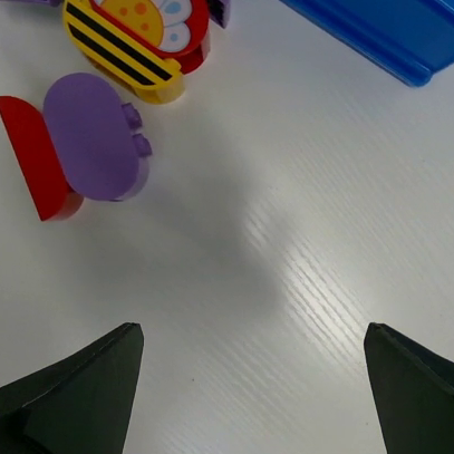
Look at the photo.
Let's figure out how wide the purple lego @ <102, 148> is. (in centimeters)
4.5 centimeters.

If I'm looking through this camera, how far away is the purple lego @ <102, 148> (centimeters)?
21.8 centimeters.

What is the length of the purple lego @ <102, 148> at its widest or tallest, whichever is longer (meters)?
0.064 meters.

